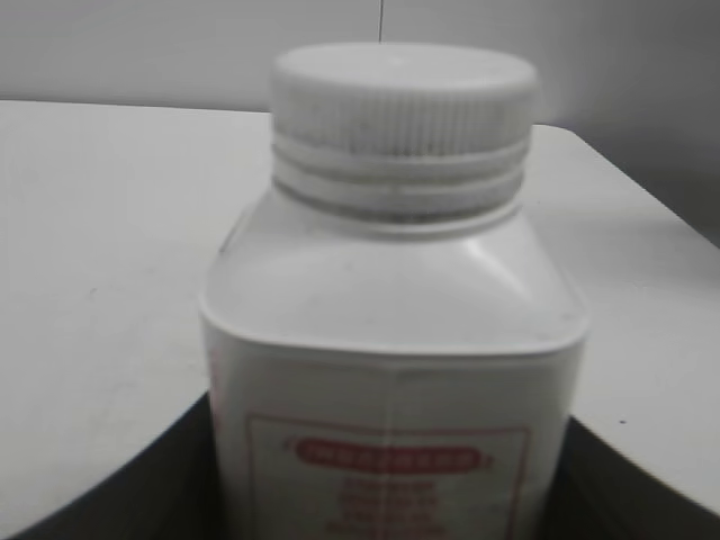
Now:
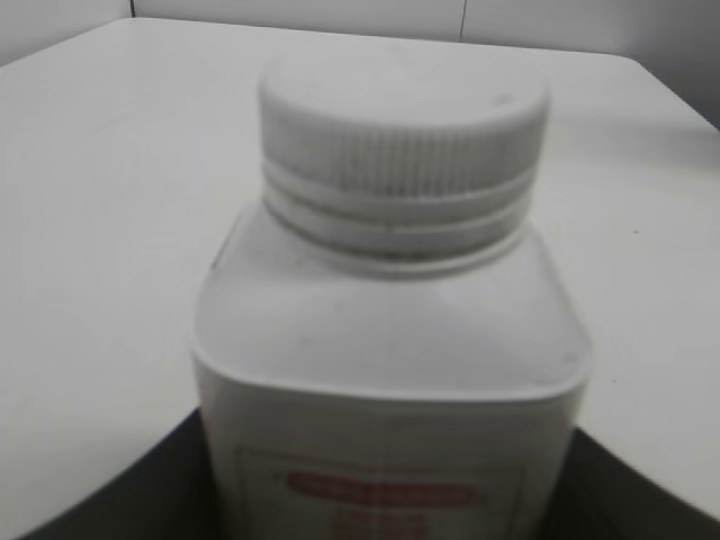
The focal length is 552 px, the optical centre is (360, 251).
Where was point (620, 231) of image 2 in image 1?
[604, 417]
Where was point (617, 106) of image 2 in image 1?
[562, 194]
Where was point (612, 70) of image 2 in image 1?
[549, 145]
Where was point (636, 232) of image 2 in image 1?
[627, 417]
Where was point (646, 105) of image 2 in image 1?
[596, 190]
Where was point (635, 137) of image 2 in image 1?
[592, 240]
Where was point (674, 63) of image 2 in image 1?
[614, 133]
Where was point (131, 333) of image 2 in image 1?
out of view
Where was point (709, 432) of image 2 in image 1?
out of view
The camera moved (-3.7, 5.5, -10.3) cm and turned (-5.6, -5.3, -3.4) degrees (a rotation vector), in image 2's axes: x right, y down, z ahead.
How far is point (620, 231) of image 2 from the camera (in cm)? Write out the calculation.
In image 1: (604, 417)
Lens distortion: small
With the camera's turn undone = (604, 417) rotated by (5.6, 5.3, 3.4) degrees = (651, 382)
Disparity in y = 382 - 231 = 151 px
Pixels from centre = 382 - 251 = 131 px
Depth = (focal length * move down - pixels from centre * move ahead) / disparity = (552 * 5.5 - 131 * (-10.3)) / 151 = (3036 - (-1349.3)) / 151 = 4385.3 / 151 = 29.0 cm
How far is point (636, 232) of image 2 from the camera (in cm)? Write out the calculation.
In image 1: (627, 417)
Lens distortion: small
With the camera's turn undone = (627, 417) rotated by (5.6, 5.3, 3.4) degrees = (676, 384)
Disparity in y = 384 - 232 = 152 px
Pixels from centre = 384 - 251 = 133 px
Depth = (focal length * move down - pixels from centre * move ahead) / disparity = (552 * 5.5 - 133 * (-10.3)) / 152 = (3036 - (-1369.9)) / 152 = 4405.9 / 152 = 29.0 cm
